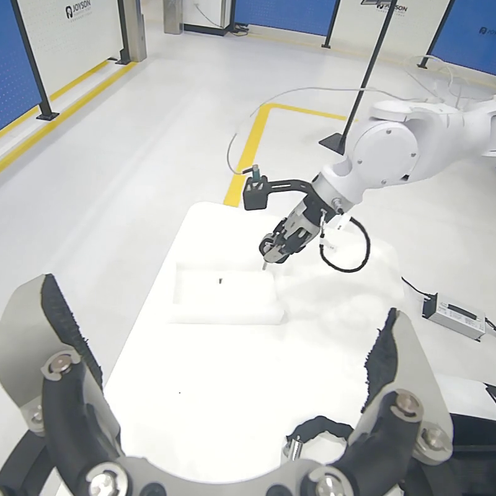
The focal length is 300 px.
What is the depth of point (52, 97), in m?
2.592
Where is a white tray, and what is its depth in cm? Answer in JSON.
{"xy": [222, 295], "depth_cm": 67.4}
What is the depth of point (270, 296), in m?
0.681
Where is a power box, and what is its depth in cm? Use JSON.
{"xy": [455, 317], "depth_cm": 139.1}
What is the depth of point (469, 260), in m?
1.737
